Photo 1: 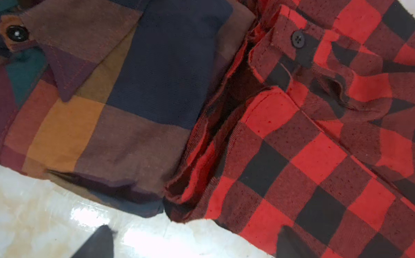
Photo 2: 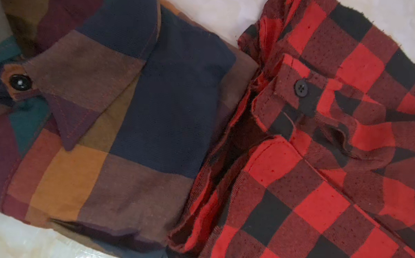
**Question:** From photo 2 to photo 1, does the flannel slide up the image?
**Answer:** yes

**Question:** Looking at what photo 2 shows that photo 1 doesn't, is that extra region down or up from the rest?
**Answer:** up

